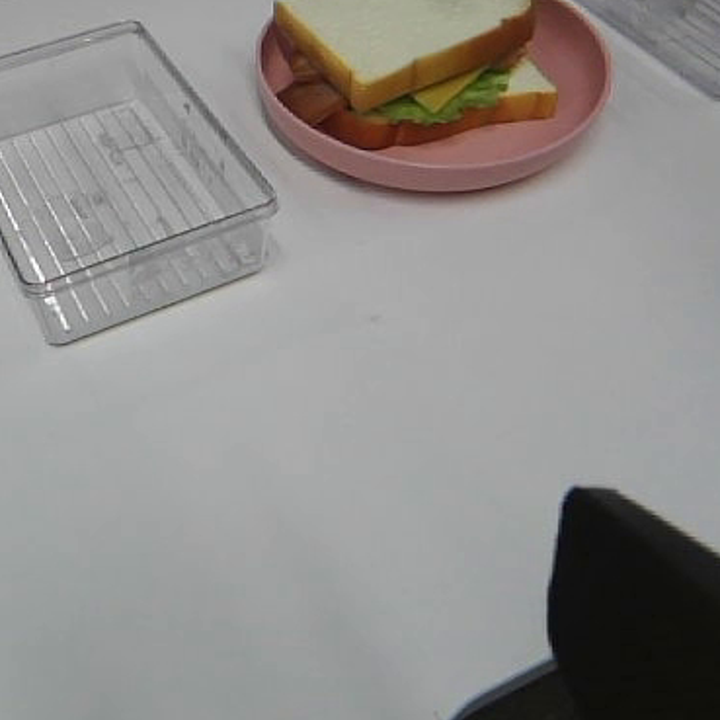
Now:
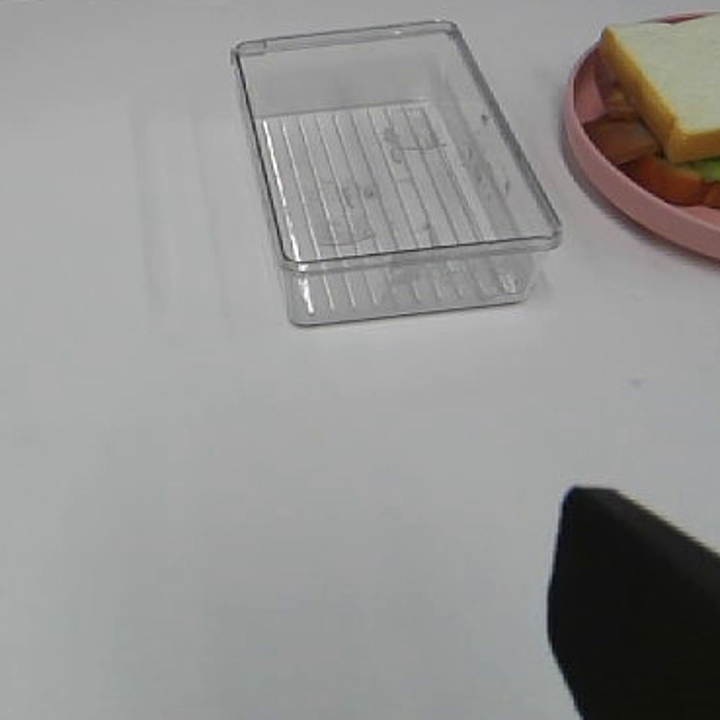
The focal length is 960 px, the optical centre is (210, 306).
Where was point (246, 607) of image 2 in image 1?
[66, 638]
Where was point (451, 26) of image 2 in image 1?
[136, 24]
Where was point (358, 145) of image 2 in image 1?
[77, 155]
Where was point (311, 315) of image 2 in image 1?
[67, 331]
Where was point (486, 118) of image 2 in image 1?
[188, 106]
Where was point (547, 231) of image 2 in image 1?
[265, 199]
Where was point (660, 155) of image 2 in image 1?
[348, 108]
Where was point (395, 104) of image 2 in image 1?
[103, 109]
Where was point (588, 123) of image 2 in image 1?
[281, 92]
